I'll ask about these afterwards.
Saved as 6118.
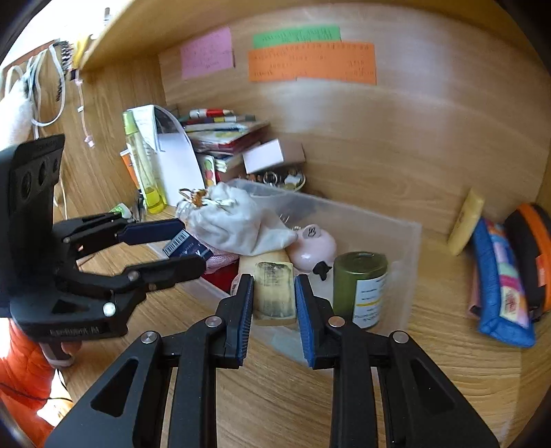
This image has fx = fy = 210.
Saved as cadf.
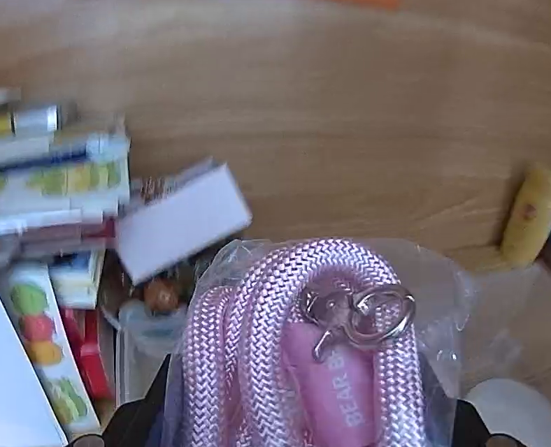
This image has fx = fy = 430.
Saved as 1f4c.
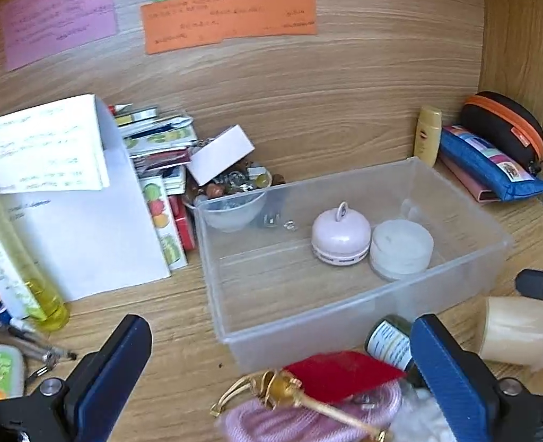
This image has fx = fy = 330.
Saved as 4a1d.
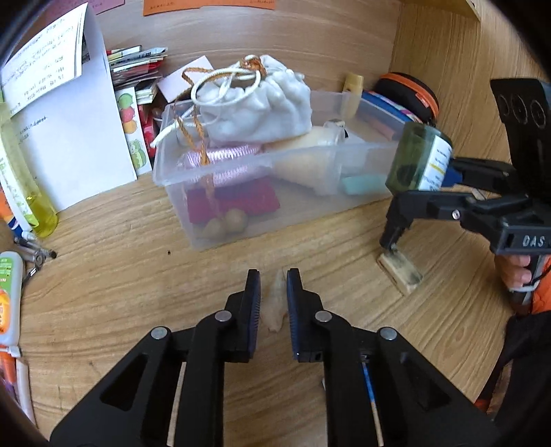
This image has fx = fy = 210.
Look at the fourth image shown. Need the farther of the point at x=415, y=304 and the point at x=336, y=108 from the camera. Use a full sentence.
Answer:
Comparing the point at x=415, y=304 with the point at x=336, y=108, the object at greater depth is the point at x=336, y=108.
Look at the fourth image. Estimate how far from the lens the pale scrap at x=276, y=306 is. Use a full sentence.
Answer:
The scene depth at the pale scrap at x=276, y=306 is 13.0 cm.
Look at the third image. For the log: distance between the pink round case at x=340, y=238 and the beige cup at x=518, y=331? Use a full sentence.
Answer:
The distance separating the pink round case at x=340, y=238 and the beige cup at x=518, y=331 is roughly 18.8 cm.
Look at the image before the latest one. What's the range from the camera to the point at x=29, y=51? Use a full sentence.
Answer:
The scene depth at the point at x=29, y=51 is 26.1 cm.
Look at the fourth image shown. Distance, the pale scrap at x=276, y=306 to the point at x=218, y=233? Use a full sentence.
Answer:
distance from the pale scrap at x=276, y=306 to the point at x=218, y=233 is roughly 6.5 cm
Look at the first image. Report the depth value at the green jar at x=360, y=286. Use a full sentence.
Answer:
The photo places the green jar at x=360, y=286 at a depth of 12.7 cm.
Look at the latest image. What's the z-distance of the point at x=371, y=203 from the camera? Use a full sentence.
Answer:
The depth of the point at x=371, y=203 is 20.9 cm.
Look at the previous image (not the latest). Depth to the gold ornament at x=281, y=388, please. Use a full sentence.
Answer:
The gold ornament at x=281, y=388 lies at roughly 17.1 cm from the camera.
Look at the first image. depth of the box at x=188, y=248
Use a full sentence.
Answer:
Relative to the camera, the box at x=188, y=248 sits at a depth of 15.4 cm.
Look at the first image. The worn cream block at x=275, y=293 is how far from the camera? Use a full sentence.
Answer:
In camera coordinates, the worn cream block at x=275, y=293 has a depth of 11.6 cm.
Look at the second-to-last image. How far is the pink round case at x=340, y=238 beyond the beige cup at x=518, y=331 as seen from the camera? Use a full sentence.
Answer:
The pink round case at x=340, y=238 sits deeper in the scene than the beige cup at x=518, y=331, by 13.0 cm.
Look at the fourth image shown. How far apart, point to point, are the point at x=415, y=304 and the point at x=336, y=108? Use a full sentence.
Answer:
Measured point to point, the point at x=415, y=304 and the point at x=336, y=108 are 27.3 cm apart.
